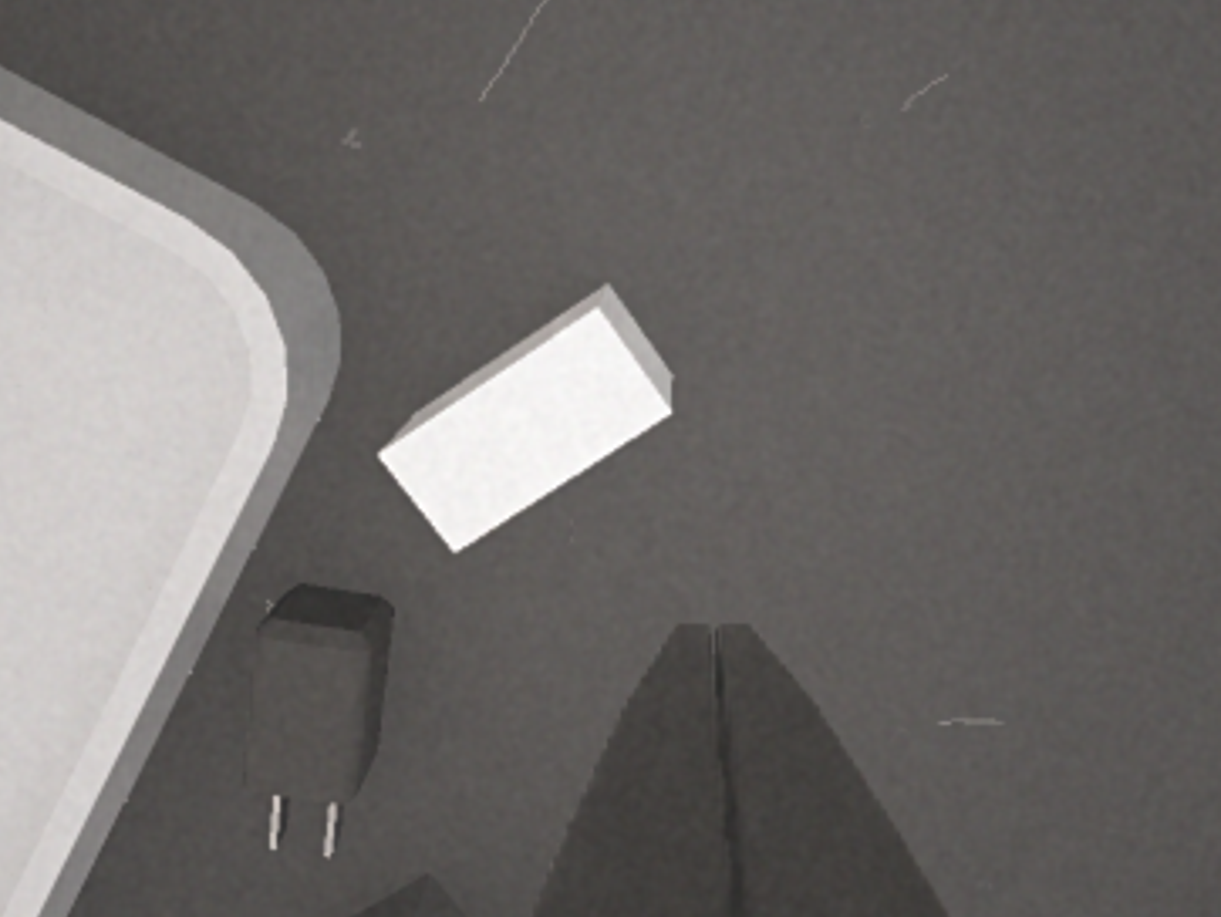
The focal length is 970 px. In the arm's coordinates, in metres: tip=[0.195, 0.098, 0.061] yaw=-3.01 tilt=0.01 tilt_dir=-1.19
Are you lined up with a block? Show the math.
Block: at (531, 419)
Where the gripper would land: (695, 396)
Offset right in the image ≈ -0.032 m
Offset up in the image ≈ 0.003 m
Image right, in the arm's axes = (cos(yaw), sin(yaw)) = (cos(-3.01), sin(-3.01)) = (-0.991, -0.131)
Image up, in the arm's axes = (-sin(yaw), cos(yaw)) = (0.131, -0.991)
Move = offset right × image right + offset up × image up = -0.032 × (-0.991, -0.131) + 0.003 × (0.131, -0.991) = (0.032, 0.001) m
Goal = tip + move = (0.195, 0.098) + (0.032, 0.001) = (0.227, 0.099) m
Length of the move = √(0.032² + 0.001²) = 0.032 m
Lined up (within 0.02 m)? 0.032 ≥ 0.02, so no
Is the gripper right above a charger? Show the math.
Charger: at (315, 699)
Where the gripper would land: (695, 396)
Offset right in the image ≈ -0.081 m
Offset up in the image ≈ -0.061 m
Image right, in the arm's axes = (cos(yaw), sin(yaw)) = (cos(-3.01), sin(-3.01)) = (-0.991, -0.131)
Image up, in the arm's axes = (-sin(yaw), cos(yaw)) = (0.131, -0.991)
Move = offset right × image right + offset up × image up = -0.081 × (-0.991, -0.131) + (-0.061) × (0.131, -0.991) = (0.072, 0.071) m
Goal = tip + move = (0.195, 0.098) + (0.072, 0.071) = (0.267, 0.169) m
Length of the move = √(0.072² + 0.071²) = 0.101 m
Lined up (within 0.02 m)? 0.101 ≥ 0.02, so no
